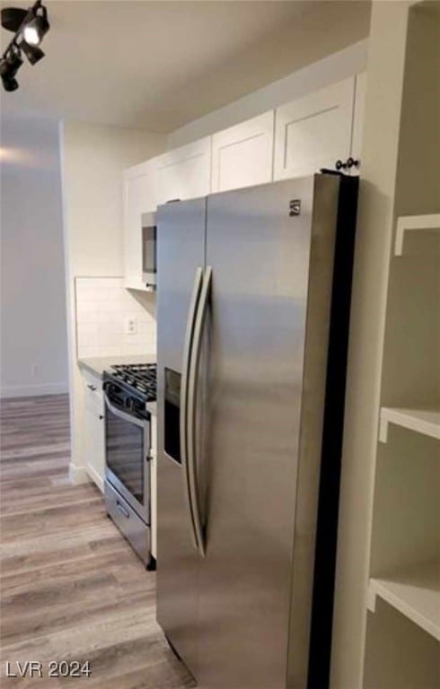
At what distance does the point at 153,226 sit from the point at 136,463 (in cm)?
141

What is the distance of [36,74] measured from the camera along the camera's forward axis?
8.52 feet

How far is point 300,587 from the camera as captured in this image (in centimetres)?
139

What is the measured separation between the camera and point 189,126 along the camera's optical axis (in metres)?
3.49

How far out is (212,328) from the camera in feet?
5.44

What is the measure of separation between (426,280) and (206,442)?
872 mm

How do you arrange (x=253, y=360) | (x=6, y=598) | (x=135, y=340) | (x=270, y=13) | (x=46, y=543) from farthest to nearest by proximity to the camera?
(x=135, y=340) > (x=46, y=543) > (x=6, y=598) > (x=270, y=13) > (x=253, y=360)

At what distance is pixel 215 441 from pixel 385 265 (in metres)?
0.80

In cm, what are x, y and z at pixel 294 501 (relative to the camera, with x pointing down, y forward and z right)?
(41, 135, 19)

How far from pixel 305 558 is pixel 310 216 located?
2.91 ft

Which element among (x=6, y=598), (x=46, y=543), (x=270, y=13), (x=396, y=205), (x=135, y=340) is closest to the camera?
(x=396, y=205)

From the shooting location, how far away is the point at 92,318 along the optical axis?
3.75 meters

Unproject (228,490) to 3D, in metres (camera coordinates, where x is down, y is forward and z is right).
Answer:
(0.46, 1.63, 0.03)

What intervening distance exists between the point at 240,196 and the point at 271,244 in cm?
23

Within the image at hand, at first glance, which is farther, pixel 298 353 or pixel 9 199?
pixel 9 199

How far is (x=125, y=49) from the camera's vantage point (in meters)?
2.27

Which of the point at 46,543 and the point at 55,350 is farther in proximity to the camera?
the point at 55,350

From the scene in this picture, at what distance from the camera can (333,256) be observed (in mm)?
1266

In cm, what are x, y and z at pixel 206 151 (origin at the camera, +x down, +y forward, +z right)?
(-95, 255, -6)

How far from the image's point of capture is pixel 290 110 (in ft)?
6.40

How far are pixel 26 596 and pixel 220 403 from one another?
1.73m

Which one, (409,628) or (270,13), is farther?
(270,13)

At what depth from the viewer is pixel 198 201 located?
5.68ft
